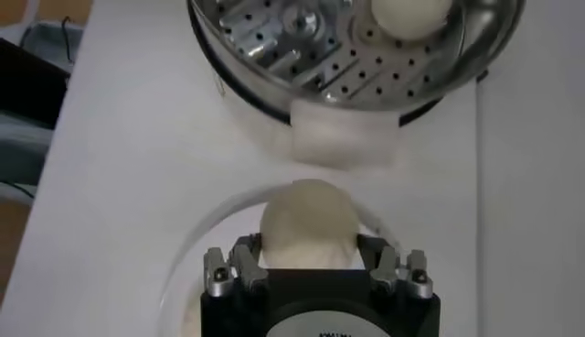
The image puts point (181, 310) at a depth of 35.7 centimeters.
Point (317, 317) appears at a camera distance of 12.8 centimeters.
The Euclidean distance from point (541, 74) to point (352, 280) measures 40.2 centimeters.
Of point (99, 92) and point (352, 280), nearest the camera position is point (352, 280).
The image puts point (440, 163) at a depth of 44.7 centimeters.
The camera sees point (541, 74) at a depth of 38.0 centimeters.
